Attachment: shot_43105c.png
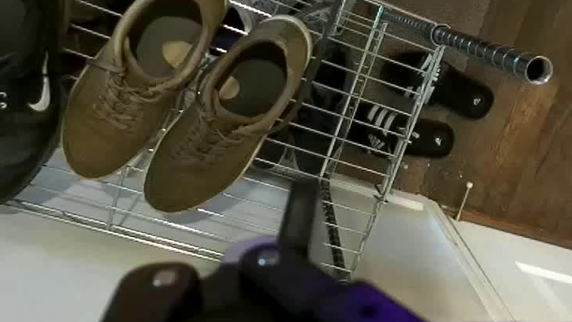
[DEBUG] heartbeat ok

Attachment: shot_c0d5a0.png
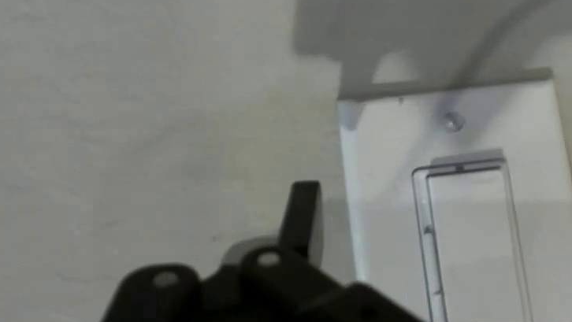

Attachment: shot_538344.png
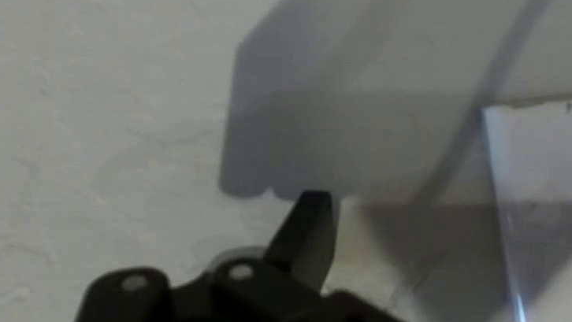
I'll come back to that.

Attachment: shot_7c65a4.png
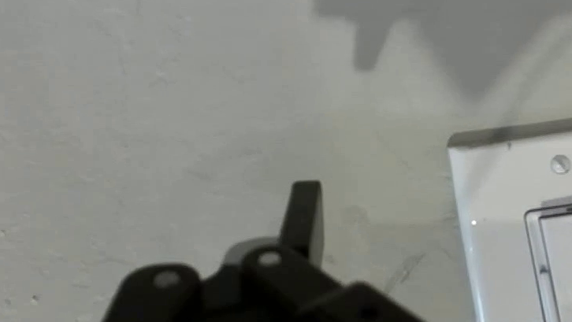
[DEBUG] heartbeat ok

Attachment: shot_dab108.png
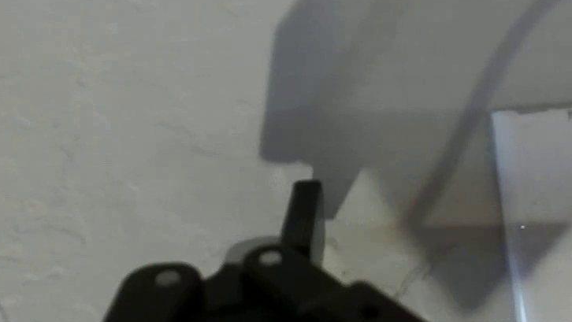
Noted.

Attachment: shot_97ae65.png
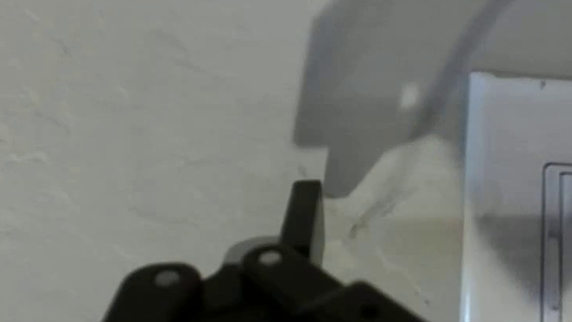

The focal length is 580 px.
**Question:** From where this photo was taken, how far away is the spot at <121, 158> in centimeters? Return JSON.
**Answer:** {"value_cm": 18.7}

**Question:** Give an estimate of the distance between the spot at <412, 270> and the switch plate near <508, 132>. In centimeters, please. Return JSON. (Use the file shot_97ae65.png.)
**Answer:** {"value_cm": 5.1}

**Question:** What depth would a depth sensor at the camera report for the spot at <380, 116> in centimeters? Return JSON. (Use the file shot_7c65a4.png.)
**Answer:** {"value_cm": 22.2}

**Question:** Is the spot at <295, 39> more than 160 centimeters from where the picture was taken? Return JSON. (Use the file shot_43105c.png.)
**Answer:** {"value": false}

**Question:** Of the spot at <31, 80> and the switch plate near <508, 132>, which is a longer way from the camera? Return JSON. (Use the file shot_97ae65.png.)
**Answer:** {"value": "spot at <31, 80>"}

